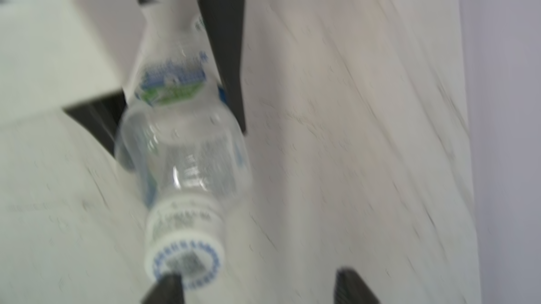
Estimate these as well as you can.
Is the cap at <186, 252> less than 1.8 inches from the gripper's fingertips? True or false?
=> true
